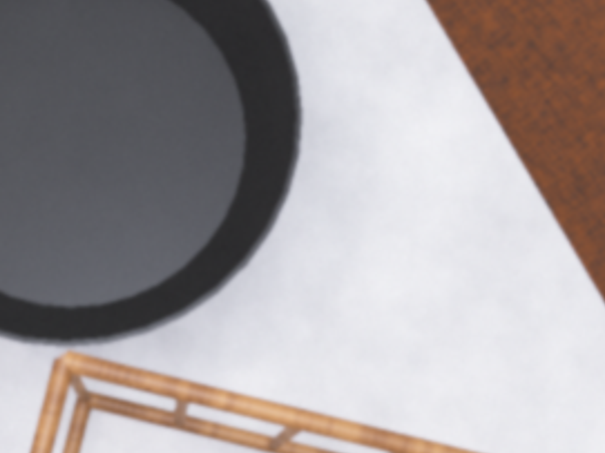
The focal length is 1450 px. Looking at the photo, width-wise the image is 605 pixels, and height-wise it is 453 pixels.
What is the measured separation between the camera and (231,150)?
30.90 inches

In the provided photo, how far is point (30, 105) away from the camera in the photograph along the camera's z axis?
2.557 ft

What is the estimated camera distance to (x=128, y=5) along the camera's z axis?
796mm

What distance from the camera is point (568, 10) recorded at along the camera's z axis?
5.183 feet

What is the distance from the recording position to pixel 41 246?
76.4cm

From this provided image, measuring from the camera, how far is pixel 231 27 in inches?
30.84

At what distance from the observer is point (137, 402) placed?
74.8cm
